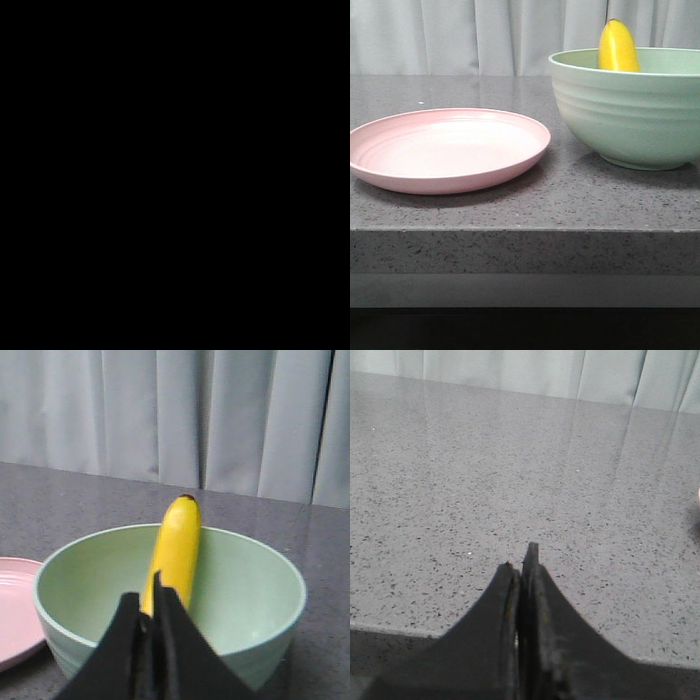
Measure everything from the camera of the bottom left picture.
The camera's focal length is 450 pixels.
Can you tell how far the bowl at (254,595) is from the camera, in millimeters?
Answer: Roughly 402 millimeters.
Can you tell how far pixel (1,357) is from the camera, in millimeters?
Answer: Roughly 911 millimeters.
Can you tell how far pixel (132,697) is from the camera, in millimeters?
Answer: Roughly 73 millimeters.
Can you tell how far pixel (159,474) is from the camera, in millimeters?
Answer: Roughly 877 millimeters.
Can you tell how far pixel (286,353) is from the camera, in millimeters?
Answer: Roughly 713 millimeters.
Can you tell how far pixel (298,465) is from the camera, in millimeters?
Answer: Roughly 777 millimeters.
